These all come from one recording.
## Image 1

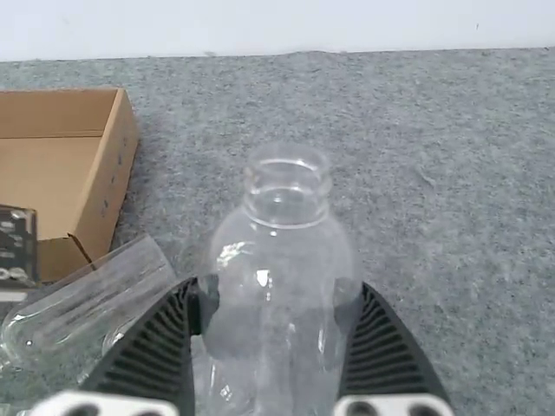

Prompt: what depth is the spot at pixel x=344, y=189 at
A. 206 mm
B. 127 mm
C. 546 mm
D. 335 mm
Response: D.

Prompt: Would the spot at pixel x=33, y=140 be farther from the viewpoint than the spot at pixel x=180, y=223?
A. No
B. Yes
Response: B.

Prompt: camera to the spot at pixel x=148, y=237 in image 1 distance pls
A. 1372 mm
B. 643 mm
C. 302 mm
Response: C.

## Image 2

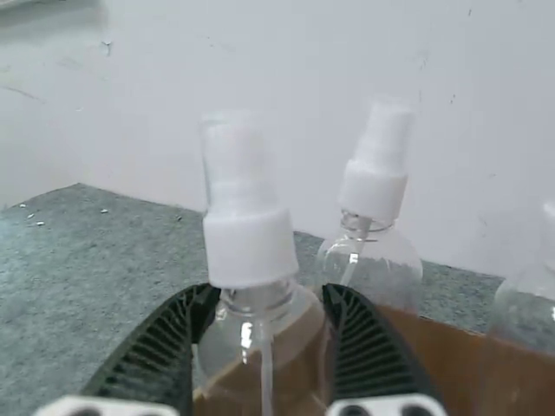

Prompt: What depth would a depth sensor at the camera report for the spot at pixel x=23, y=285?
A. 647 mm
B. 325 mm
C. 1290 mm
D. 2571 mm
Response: B.

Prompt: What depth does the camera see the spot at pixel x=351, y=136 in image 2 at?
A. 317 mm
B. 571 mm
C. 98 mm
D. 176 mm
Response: A.

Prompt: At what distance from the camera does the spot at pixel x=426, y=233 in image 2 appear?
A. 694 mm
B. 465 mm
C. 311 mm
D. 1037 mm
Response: C.

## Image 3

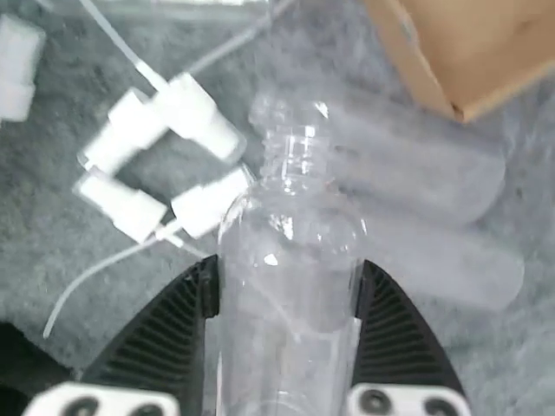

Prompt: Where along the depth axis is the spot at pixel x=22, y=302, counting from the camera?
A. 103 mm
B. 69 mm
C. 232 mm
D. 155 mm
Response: C.

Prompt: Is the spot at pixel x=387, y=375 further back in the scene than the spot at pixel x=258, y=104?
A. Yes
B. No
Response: B.

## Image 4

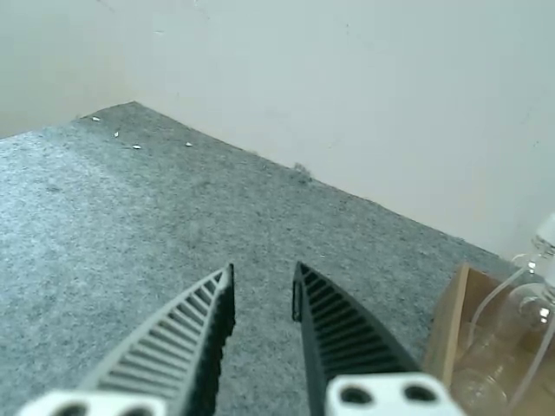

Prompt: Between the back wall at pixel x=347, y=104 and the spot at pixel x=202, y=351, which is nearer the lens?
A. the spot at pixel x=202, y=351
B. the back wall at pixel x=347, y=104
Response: A.

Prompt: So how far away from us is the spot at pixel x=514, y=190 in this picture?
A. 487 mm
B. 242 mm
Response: A.

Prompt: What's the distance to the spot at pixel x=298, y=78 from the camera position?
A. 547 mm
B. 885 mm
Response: A.

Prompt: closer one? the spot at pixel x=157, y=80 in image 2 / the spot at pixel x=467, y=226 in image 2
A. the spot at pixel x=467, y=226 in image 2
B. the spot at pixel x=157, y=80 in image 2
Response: A.

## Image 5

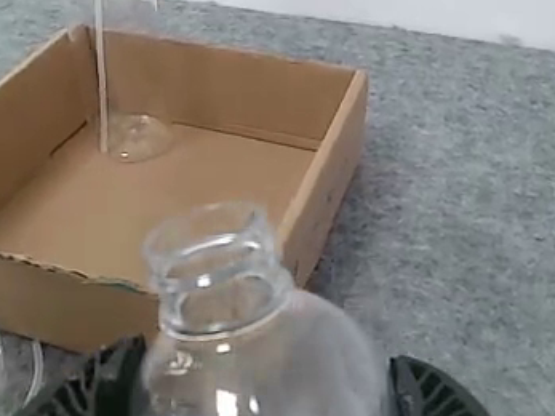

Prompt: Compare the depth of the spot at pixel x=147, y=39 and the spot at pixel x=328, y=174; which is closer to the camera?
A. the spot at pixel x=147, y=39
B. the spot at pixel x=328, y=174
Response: B.

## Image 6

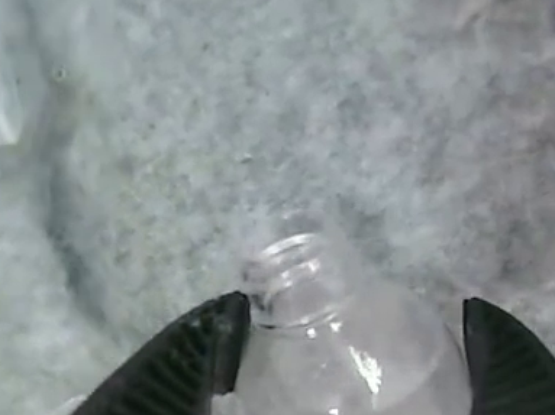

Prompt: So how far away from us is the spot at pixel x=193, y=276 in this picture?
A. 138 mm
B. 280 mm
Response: A.

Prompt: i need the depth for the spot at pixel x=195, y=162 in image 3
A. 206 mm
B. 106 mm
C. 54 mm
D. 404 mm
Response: A.

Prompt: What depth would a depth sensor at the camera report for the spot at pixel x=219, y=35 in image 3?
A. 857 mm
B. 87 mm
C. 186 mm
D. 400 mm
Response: C.

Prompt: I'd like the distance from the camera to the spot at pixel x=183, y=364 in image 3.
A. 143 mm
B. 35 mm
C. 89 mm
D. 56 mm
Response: C.

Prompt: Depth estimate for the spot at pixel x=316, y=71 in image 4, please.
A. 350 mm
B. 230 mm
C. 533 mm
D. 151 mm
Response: C.

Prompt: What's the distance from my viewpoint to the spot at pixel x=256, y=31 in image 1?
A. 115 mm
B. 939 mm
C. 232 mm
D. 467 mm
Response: D.

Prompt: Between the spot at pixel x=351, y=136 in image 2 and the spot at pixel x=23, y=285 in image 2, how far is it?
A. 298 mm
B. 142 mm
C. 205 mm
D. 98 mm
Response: A.

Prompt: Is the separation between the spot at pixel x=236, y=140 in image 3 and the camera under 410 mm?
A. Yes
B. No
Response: A.

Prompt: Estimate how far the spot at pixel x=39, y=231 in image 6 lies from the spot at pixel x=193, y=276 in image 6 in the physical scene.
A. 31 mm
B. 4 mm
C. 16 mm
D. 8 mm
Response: A.

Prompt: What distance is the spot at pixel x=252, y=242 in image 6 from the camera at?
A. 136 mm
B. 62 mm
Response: A.

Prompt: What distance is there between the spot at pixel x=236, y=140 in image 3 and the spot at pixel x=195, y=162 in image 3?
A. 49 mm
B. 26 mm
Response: B.

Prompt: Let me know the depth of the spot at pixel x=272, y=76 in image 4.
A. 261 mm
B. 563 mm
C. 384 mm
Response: B.

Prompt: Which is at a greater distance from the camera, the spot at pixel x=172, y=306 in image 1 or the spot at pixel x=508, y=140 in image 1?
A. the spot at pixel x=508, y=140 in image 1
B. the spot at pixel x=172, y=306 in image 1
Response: A.

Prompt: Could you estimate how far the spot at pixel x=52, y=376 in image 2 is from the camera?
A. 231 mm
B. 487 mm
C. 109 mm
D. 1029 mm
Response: A.

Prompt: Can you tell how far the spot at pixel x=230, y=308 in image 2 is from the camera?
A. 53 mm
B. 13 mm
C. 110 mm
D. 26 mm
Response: C.

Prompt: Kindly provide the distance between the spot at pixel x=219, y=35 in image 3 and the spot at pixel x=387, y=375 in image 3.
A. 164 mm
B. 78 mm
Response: A.

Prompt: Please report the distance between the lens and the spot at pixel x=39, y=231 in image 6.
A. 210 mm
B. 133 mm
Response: B.

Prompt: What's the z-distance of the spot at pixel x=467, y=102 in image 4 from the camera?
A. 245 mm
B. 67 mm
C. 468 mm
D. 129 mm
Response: C.

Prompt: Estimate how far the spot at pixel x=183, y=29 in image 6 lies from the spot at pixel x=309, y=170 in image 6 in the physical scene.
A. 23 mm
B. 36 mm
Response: B.

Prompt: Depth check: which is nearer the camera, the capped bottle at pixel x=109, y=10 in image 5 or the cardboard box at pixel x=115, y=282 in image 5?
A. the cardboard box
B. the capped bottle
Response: A.

